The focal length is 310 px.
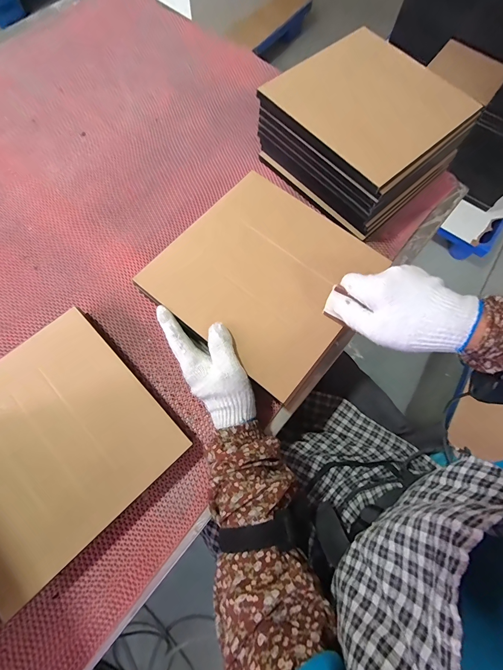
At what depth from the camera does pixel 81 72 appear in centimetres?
59.1

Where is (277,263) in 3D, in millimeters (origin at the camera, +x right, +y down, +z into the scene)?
(34, -95, 410)

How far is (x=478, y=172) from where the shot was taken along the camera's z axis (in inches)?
43.89

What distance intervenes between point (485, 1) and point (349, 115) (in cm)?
91.9

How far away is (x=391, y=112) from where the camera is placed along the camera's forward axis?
1.530 feet

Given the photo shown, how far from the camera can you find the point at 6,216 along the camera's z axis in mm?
494

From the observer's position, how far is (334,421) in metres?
0.487

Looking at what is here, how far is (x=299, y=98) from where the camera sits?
447 millimetres

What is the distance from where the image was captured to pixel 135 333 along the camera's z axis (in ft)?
1.473

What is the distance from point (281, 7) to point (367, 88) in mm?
1607

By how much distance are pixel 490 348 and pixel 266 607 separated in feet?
0.992

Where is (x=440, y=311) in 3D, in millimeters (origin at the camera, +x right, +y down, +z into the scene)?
(179, -22, 292)

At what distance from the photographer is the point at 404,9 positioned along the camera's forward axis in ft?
3.334

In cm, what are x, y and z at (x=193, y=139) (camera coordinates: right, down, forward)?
(-10.7, -36.1, 57.1)

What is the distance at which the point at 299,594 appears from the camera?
28.3cm

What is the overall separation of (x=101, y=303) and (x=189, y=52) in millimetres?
550

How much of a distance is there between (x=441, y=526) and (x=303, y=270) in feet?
0.977

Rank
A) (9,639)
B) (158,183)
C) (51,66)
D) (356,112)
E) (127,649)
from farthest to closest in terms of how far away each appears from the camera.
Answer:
(127,649), (51,66), (158,183), (356,112), (9,639)

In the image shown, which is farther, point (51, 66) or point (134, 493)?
point (51, 66)

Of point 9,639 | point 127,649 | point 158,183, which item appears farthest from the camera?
point 127,649

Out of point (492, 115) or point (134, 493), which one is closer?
point (134, 493)

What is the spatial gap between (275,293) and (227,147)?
1.122 feet

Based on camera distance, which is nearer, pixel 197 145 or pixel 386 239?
pixel 386 239
